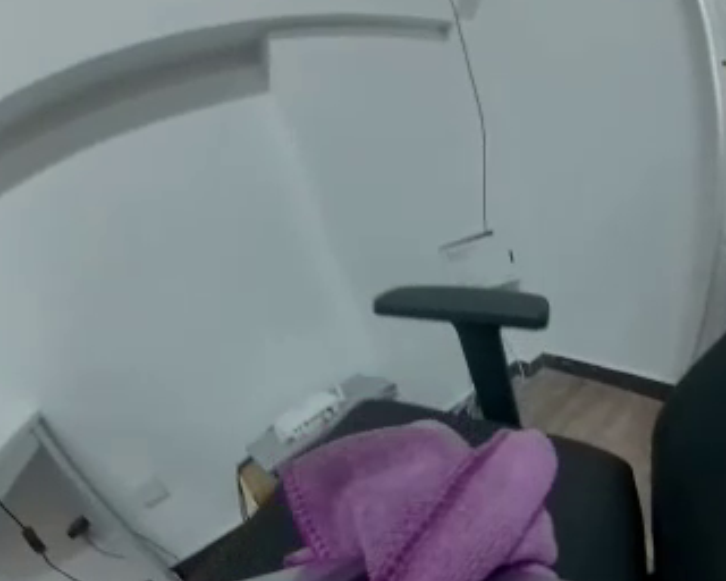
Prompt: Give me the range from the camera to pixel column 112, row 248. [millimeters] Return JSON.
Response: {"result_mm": 827}

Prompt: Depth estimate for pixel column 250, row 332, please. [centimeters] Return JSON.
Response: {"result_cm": 99.6}

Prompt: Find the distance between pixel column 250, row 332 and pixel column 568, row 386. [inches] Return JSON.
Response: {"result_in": 46.3}

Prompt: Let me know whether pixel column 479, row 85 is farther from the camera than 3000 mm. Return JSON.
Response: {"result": false}

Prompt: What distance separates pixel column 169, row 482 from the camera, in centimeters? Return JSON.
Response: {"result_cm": 87.1}

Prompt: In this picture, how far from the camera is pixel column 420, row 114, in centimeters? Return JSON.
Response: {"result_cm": 113.5}

